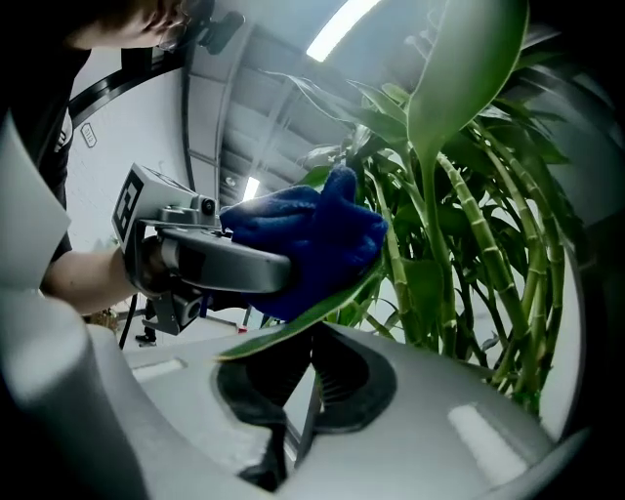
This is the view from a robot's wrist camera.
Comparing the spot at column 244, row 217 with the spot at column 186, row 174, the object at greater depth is the spot at column 186, row 174.
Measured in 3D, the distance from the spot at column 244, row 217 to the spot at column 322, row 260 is 7.1 cm.
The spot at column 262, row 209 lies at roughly 11.0 cm from the camera.
